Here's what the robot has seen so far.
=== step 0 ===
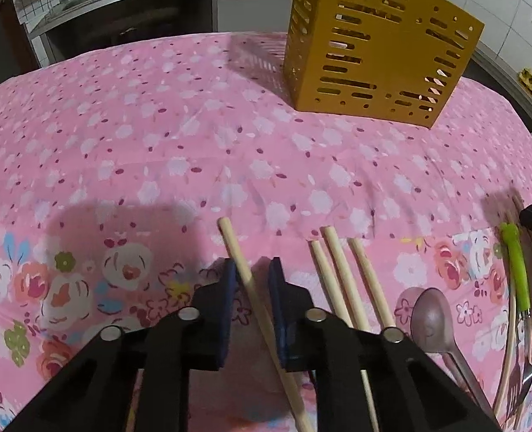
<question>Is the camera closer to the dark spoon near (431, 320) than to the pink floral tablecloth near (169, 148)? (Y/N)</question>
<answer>Y</answer>
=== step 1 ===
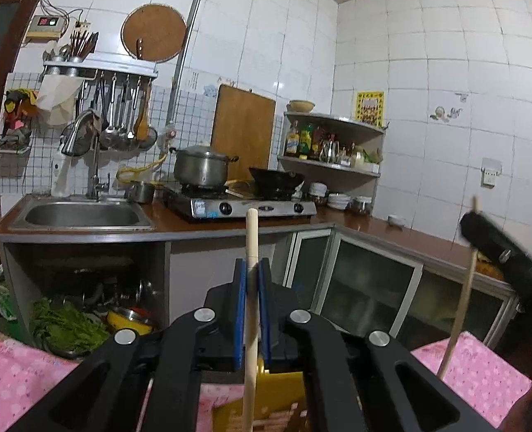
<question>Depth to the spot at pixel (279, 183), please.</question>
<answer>Somewhere near 129.6 centimeters.</answer>
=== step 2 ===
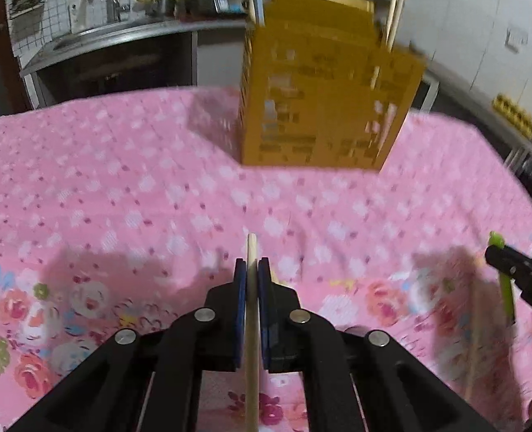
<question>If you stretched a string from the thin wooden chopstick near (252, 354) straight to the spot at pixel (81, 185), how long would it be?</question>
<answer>~20.0 centimeters</answer>
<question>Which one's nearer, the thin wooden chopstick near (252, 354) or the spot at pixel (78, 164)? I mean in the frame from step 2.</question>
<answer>The thin wooden chopstick near (252, 354) is closer to the camera.</answer>
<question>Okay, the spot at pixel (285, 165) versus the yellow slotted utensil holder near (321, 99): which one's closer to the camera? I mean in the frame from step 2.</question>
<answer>The closer one is the yellow slotted utensil holder near (321, 99).</answer>
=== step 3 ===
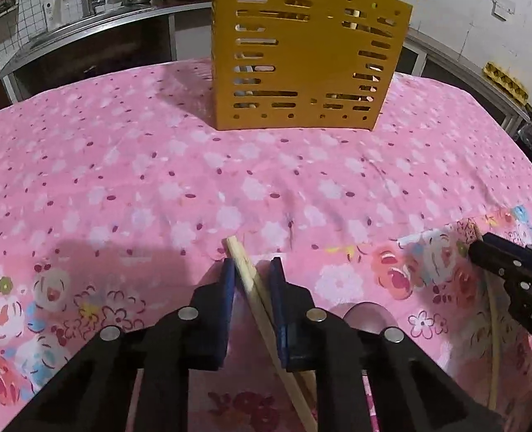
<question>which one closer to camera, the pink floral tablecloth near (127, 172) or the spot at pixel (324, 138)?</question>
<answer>That's the pink floral tablecloth near (127, 172).</answer>
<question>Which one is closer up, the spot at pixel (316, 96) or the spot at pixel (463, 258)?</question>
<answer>The spot at pixel (463, 258) is nearer.</answer>
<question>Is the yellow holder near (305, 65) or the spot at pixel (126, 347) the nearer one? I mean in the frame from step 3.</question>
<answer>The spot at pixel (126, 347), I think.</answer>
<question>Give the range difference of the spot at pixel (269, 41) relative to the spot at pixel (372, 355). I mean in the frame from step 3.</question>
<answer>About 7.7 centimeters further away.</answer>
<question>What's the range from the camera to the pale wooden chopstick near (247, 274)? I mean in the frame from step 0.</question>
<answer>It's 12.6 centimeters away.</answer>
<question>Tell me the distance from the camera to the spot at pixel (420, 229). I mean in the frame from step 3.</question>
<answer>Depth: 15.5 centimeters.</answer>
